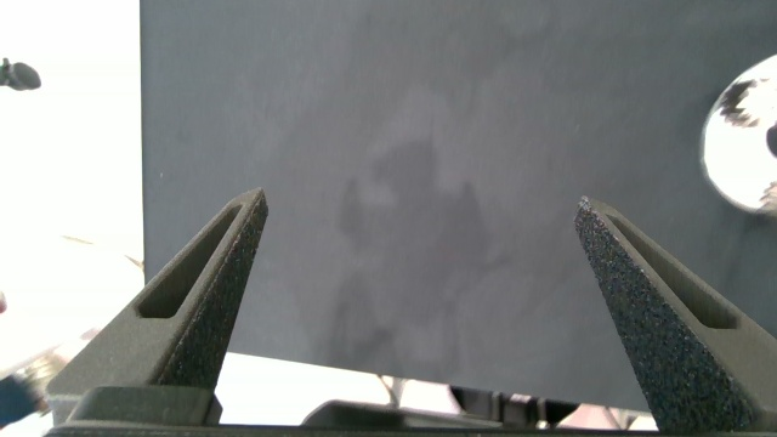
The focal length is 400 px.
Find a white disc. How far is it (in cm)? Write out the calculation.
Location: (741, 146)
Edge pixels: (738, 75), (738, 206)
Apparent span = 206 - 75 = 131 px
Real span ≈ 11.5 cm
Depth = focal length × real span / apparent span = 400 × 11.5 / 131 = 35.1 cm
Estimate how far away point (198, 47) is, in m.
0.364
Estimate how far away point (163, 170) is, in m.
0.391
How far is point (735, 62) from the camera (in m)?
0.336
